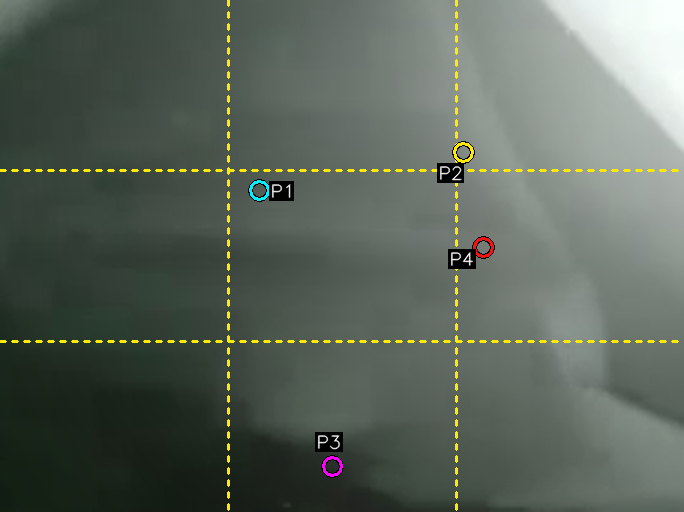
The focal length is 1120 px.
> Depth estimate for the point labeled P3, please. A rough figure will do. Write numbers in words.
Five inches.
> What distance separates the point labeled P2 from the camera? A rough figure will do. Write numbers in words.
Five inches.
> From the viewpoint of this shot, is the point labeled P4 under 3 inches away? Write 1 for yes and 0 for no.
0
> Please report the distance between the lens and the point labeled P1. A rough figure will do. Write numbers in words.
Five inches.
